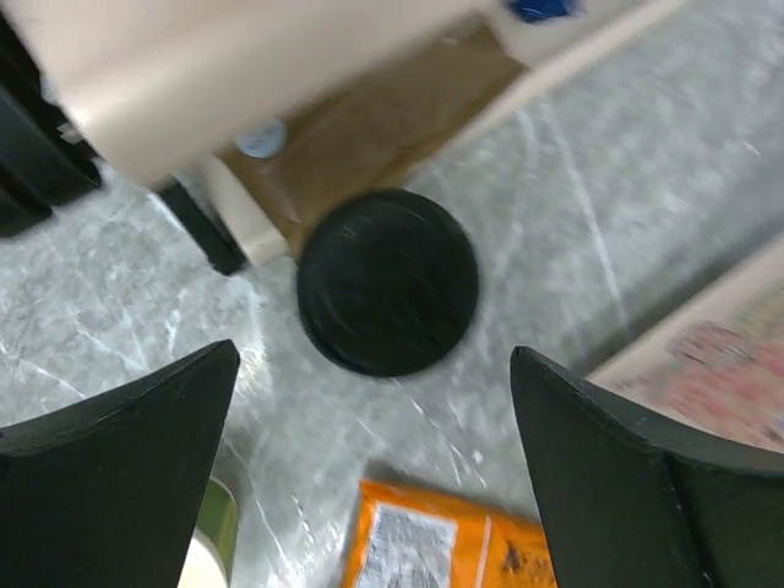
Not the length, the width: how wide is the black lid at x=387, y=278 in centimeters?
=> Best guess: 8.2 cm.
Give me the depth of the black lid at x=387, y=278. (Unit: centimeters)
=> Roughly 21.6 cm from the viewpoint.
